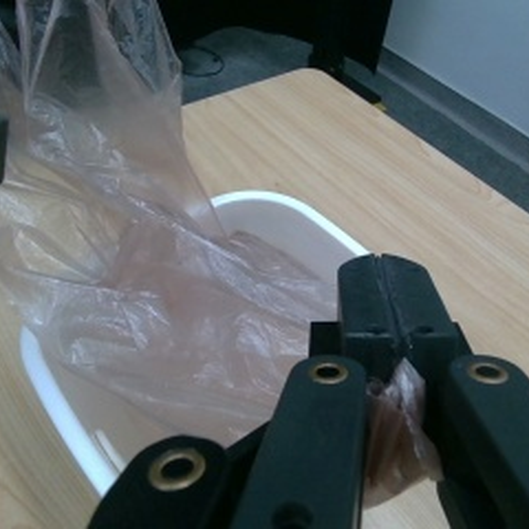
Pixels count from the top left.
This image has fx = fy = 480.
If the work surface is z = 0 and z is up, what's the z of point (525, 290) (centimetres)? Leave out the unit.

0.0

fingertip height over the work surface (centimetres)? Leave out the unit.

21.9

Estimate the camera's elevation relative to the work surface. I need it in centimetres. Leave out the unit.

30.7

